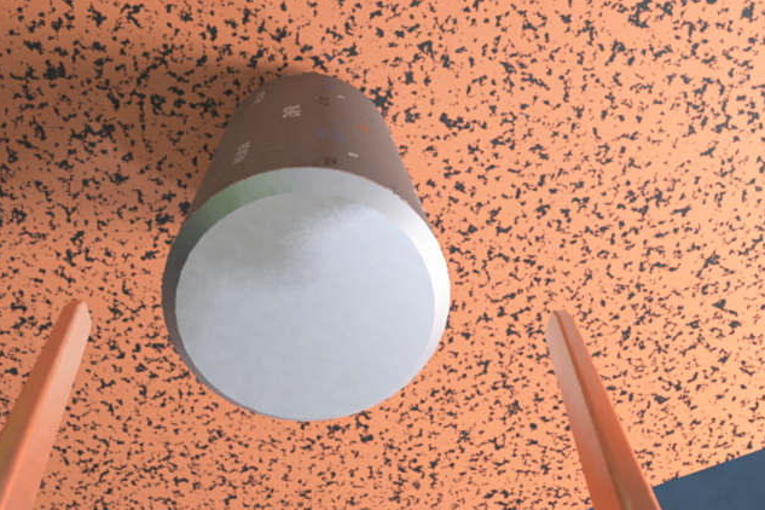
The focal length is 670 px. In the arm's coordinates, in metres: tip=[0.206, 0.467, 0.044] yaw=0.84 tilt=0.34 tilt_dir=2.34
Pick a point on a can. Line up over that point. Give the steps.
Can: at (306, 259)
Going straight down, the gripper lands at: (315, 213)
Gap right in the picture ≈ -0.001 m
Gap up in the picture ≈ -0.011 m
Picture right, in the arm's axes = (cos(yaw), sin(yaw)) = (cos(0.84), sin(0.84)) = (0.667, 0.745)
Picture up, in the arm's axes = (-sin(yaw), cos(yaw)) = (-0.745, 0.667)
Move = gap right * picture right + gap up * picture up = -0.001 * (0.667, 0.745) + (-0.011) * (-0.745, 0.667) = (0.008, -0.008) m
Goal = tip + move = (0.206, 0.467) + (0.008, -0.008) = (0.214, 0.459) m
Distance to move = sqrt(0.008^2 + (-0.008)^2) = 0.011 m
Lined up before moving (within 0.02 m)? 0.011 < 0.02, so yes
